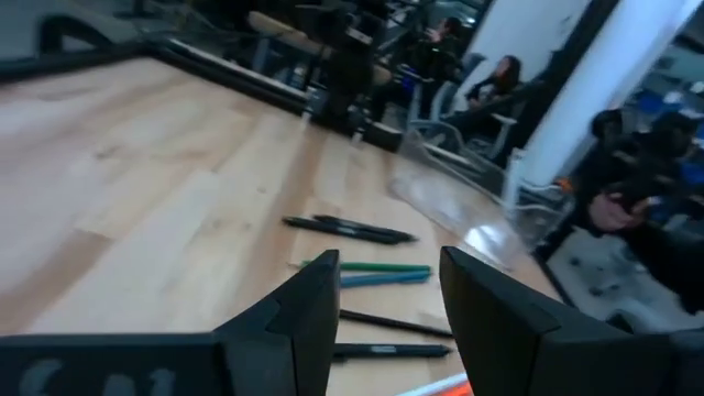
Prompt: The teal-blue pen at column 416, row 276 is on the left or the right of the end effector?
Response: Confirmed: right.

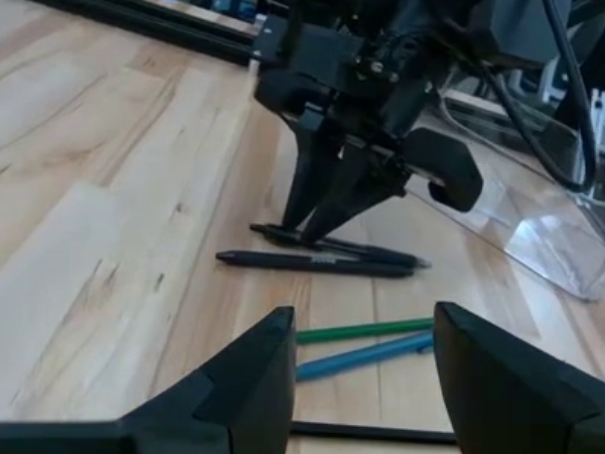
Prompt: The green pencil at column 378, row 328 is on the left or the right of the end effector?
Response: Confirmed: right.

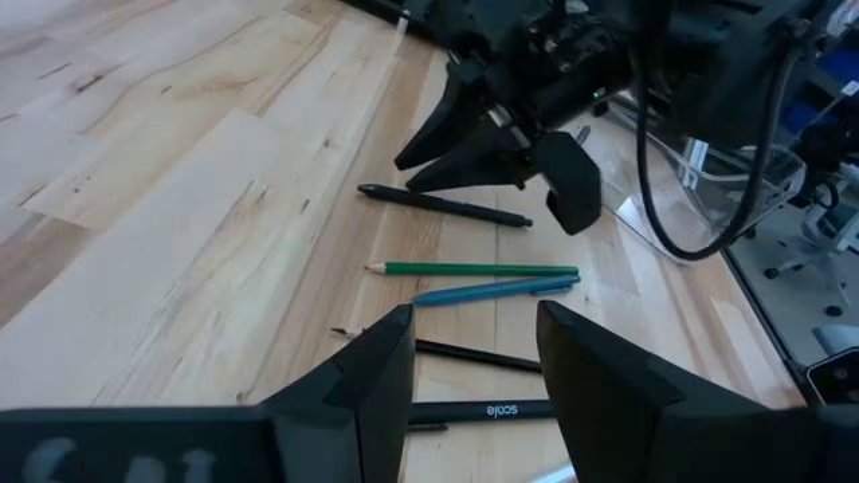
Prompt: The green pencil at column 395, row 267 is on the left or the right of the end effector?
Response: Confirmed: left.

